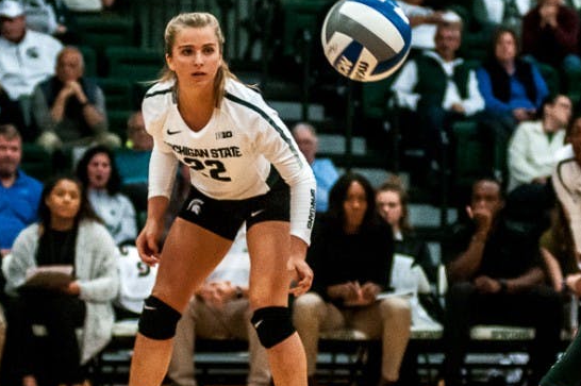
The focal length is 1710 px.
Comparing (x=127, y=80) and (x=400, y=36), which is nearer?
(x=400, y=36)

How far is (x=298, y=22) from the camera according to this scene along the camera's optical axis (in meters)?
13.8

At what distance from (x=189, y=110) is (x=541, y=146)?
6.21 metres

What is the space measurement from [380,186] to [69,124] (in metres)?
2.26

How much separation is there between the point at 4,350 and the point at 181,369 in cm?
106

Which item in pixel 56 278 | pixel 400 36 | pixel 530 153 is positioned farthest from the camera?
pixel 530 153

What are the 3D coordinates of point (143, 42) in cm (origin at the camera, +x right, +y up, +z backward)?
(-129, 132, -1499)

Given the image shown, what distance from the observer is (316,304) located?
10.4m

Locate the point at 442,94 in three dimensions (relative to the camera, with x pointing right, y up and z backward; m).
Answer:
(1.14, 0.74, -12.80)

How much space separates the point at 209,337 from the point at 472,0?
590 cm

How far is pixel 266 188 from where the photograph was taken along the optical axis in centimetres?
640

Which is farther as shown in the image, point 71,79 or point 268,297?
point 71,79

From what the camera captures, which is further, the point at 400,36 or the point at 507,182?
the point at 507,182

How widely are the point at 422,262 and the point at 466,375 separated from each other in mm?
812

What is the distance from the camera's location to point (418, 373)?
10.9 m

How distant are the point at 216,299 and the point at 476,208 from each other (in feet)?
5.79

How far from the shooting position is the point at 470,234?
35.9 ft

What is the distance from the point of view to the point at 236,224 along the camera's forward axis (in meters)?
6.43

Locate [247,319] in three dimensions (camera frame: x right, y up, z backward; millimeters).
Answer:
(-263, -774, -10467)

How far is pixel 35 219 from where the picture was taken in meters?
10.9

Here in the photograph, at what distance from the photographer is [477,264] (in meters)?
10.8

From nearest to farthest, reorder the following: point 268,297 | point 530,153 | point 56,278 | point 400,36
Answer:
point 268,297 < point 400,36 < point 56,278 < point 530,153

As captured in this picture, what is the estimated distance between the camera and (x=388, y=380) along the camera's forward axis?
10401mm
